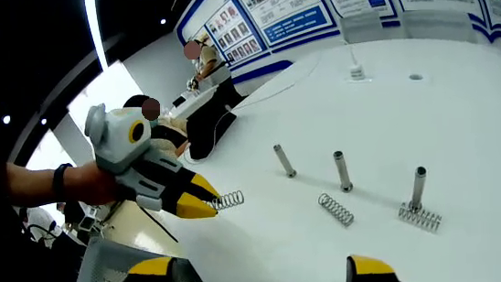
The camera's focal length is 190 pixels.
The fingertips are 84 millimetres off the tabletop.
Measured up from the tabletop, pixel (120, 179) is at 169 millimetres.
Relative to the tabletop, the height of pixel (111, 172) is 182 millimetres.
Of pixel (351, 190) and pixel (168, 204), pixel (168, 204) is higher.
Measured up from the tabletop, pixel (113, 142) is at 205 millimetres.
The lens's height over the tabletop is 198 millimetres.
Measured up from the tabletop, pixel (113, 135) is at 210 millimetres.
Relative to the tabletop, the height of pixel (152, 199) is 128 millimetres.
